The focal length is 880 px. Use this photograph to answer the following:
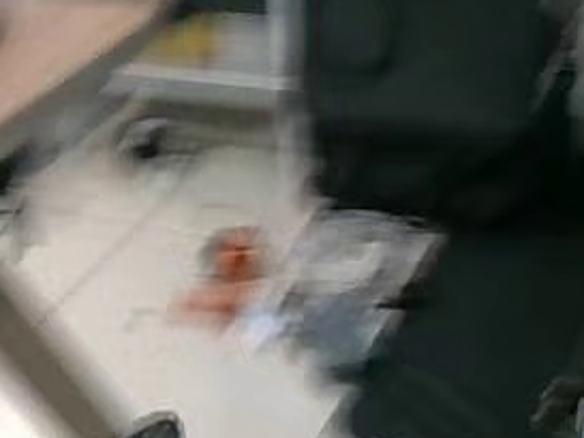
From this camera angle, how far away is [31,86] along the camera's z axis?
15.84 inches

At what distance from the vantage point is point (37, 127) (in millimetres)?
393

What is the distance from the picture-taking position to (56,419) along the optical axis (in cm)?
55.5

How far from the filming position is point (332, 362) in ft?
3.825
